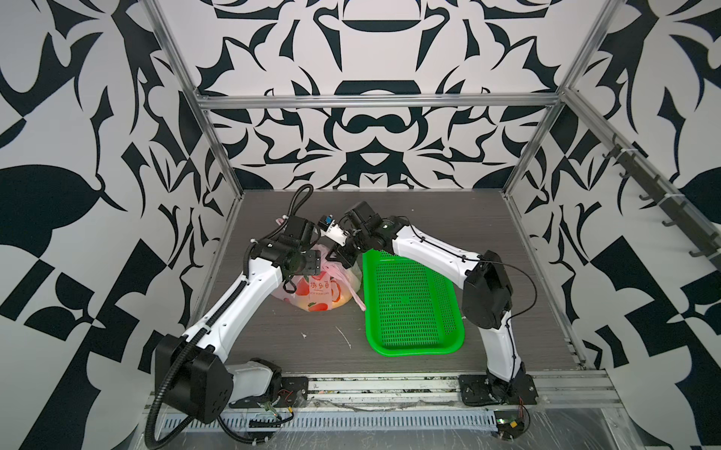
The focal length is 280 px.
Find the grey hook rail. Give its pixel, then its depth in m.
(681, 212), 0.560 m
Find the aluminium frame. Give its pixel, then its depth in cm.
(581, 388), 77.8 cm
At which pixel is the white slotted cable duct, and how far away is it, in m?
(449, 419), 0.718 m
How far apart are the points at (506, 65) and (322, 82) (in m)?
0.58
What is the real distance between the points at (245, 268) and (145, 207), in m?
0.45
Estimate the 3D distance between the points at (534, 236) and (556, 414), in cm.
61.0
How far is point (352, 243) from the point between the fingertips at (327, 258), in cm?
13.3
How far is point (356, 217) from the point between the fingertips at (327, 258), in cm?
20.3
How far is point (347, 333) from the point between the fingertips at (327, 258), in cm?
23.5
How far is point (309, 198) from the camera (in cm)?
71.7
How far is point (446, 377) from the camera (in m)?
0.79
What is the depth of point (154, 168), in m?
0.78
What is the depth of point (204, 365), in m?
0.39
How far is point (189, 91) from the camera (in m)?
0.92
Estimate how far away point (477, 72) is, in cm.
89.9
